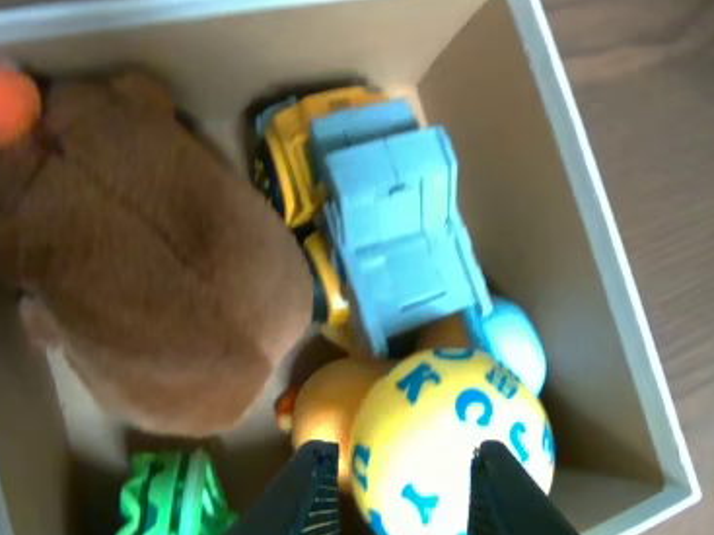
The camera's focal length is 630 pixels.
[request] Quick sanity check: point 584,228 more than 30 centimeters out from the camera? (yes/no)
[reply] No
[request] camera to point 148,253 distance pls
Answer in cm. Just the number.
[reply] 16.4
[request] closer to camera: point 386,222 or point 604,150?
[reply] point 386,222
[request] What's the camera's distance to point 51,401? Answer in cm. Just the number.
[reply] 22.7
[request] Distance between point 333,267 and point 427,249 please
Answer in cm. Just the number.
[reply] 3.2
